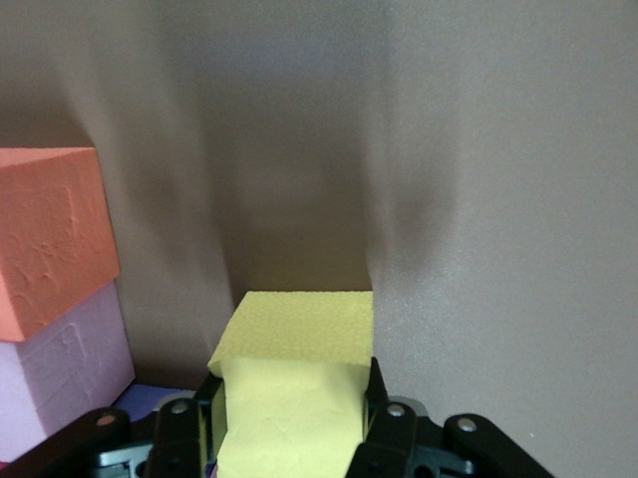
> Does the gap between the lens and the surface at column 42, row 237 exceed 8 centimetres?
Yes
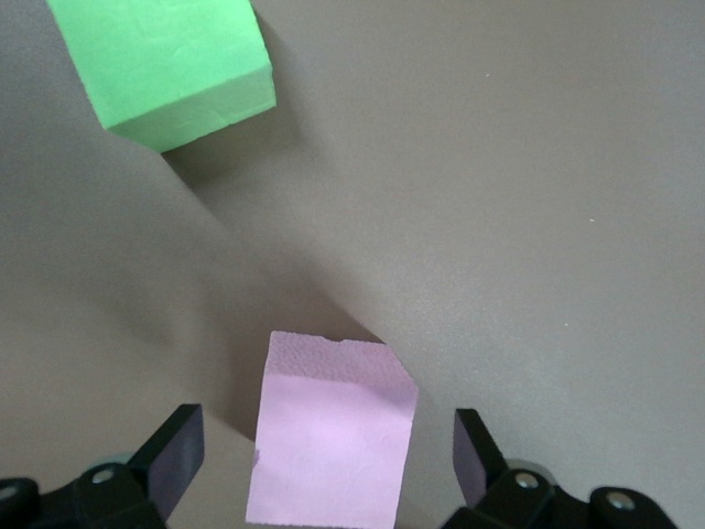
> Does the gap between the lens and the surface at column 478, row 120 exceed 30 centimetres?
No
